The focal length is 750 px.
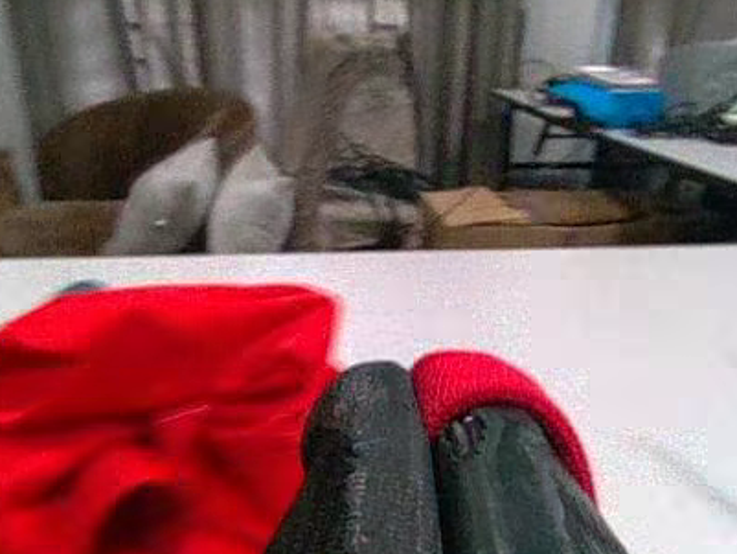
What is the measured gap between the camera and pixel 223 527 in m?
0.232

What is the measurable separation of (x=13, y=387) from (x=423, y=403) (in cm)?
20.7

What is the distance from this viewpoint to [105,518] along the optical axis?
217 millimetres

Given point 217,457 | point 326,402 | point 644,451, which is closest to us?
point 326,402

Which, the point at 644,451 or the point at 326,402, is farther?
the point at 644,451

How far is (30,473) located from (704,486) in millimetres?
318

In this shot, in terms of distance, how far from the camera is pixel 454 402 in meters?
0.082

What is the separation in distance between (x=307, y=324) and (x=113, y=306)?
0.231 ft

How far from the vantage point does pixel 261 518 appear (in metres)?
0.240

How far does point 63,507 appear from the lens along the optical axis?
21.7cm

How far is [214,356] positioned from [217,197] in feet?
3.876

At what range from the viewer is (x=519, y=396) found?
8.4cm

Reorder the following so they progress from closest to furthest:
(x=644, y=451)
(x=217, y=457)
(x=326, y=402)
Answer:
1. (x=326, y=402)
2. (x=217, y=457)
3. (x=644, y=451)

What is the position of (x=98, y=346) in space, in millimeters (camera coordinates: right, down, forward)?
(-91, 24, 249)

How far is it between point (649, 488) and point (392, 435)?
340 millimetres

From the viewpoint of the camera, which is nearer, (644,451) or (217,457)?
(217,457)

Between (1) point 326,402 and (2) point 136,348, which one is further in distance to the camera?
(2) point 136,348

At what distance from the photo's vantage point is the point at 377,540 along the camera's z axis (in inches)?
2.35

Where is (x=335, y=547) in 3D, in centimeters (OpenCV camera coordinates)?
(-0.3, 2.2, 6.0)

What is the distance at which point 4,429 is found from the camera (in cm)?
23.4

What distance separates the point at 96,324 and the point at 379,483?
0.688 feet

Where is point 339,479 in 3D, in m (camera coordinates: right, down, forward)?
(-0.003, 0.019, 0.067)

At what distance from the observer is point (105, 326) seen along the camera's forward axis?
0.252 metres
